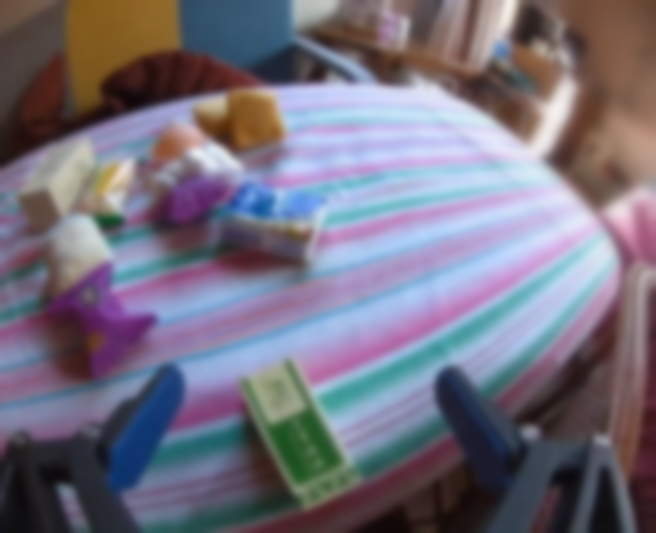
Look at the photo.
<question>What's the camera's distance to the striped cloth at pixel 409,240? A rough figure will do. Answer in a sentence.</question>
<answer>Looking through the camera, the striped cloth at pixel 409,240 is about 0.25 m away.</answer>
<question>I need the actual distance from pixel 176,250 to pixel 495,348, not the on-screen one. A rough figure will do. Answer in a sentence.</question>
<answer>The real-world distance between pixel 176,250 and pixel 495,348 is approximately 0.25 m.</answer>
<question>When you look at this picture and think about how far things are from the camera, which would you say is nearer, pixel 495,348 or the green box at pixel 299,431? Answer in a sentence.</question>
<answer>Looking at pixel 495,348 and the green box at pixel 299,431, what sits nearer the lens is the green box at pixel 299,431.</answer>
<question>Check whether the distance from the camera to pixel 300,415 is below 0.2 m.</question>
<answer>yes</answer>
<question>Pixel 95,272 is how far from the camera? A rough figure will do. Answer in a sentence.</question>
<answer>Pixel 95,272 sits 0.15 m from the camera.</answer>
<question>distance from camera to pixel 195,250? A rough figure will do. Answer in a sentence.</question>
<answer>The camera sees pixel 195,250 at a depth of 0.21 m.</answer>
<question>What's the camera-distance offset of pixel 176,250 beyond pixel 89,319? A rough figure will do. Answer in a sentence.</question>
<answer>Pixel 176,250 is farther from the camera than pixel 89,319 by 0.08 m.</answer>
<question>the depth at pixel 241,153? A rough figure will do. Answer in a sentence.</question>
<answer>The range from the camera to pixel 241,153 is 0.30 m.</answer>
